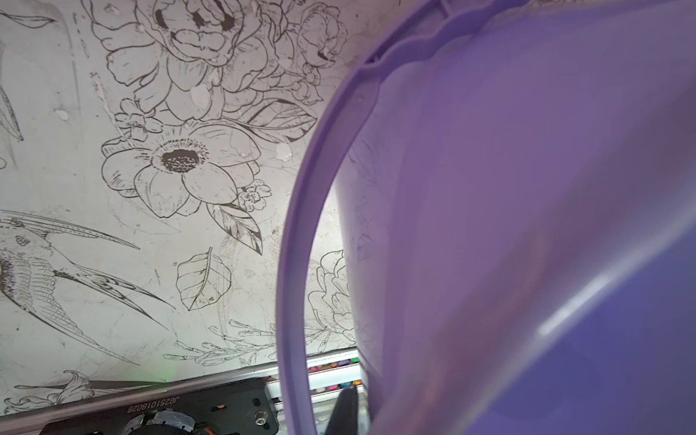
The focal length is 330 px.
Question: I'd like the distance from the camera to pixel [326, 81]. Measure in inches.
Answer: The depth is 8.5 inches.

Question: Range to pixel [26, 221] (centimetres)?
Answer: I'd estimate 24.4 centimetres.

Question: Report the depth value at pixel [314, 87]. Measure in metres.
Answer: Its depth is about 0.218 metres.

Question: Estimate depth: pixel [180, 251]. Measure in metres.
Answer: About 0.262 metres from the camera.

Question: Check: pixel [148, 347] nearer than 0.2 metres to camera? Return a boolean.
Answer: false

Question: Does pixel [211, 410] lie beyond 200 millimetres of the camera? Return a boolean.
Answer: true

